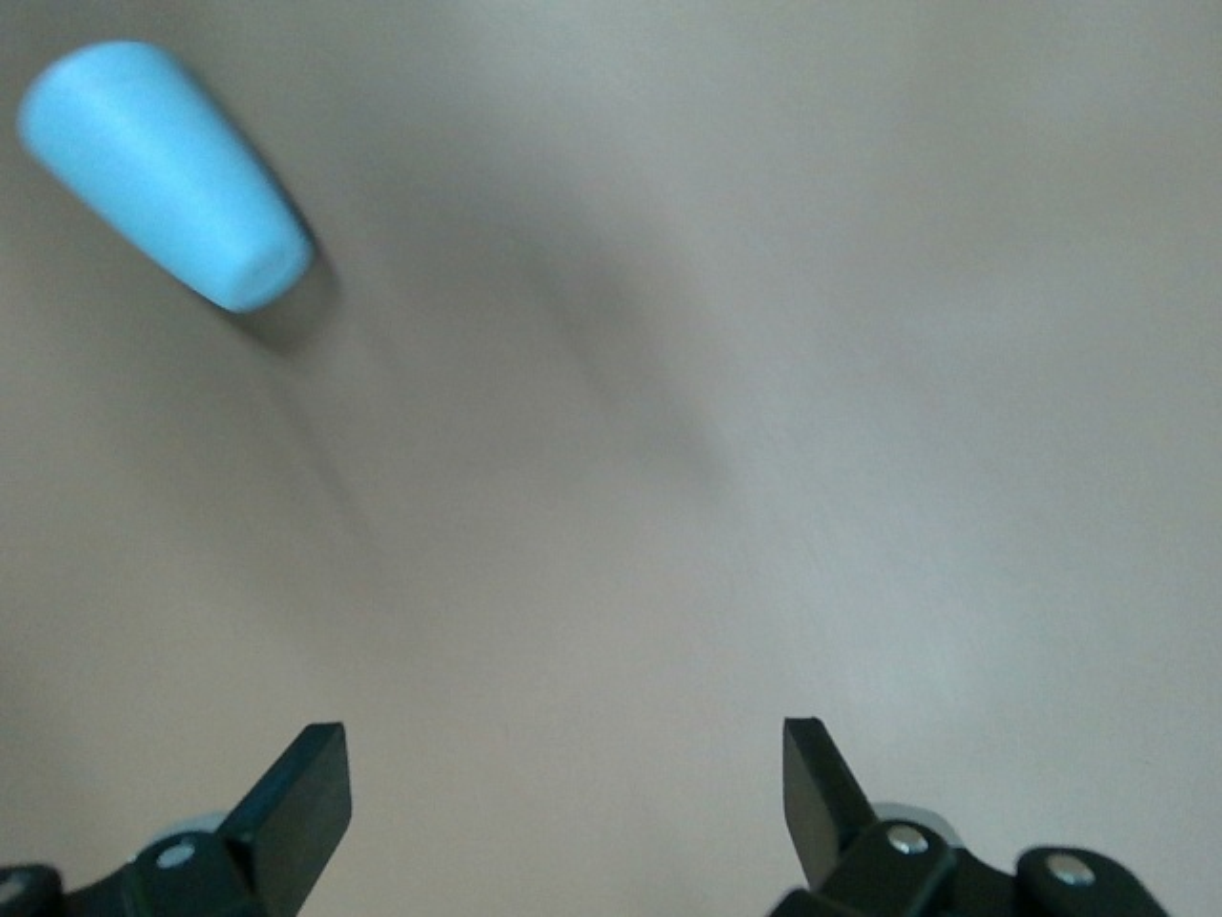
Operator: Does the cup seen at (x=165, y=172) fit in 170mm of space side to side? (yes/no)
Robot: yes
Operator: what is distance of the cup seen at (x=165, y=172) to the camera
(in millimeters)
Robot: 327mm
